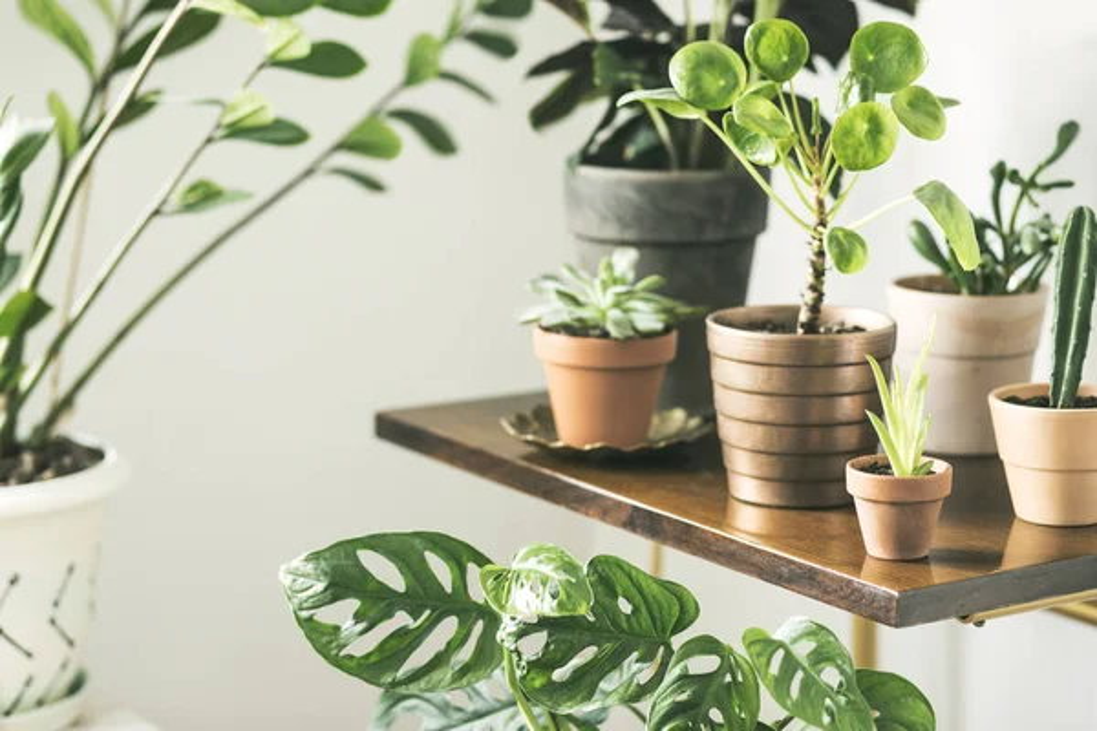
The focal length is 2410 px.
Which one's nearer, the gray concrete pot seen at (673,245) or the monstera leaf seen at (395,605)?
the monstera leaf

For a two-finger grasp, how wide is the monstera leaf seen at (395,605)?
10 cm

Estimate the physical length of the monstera leaf seen at (395,605) from the picture.
15 cm

Let's figure out how wide the gray concrete pot seen at (673,245) is.
14 cm

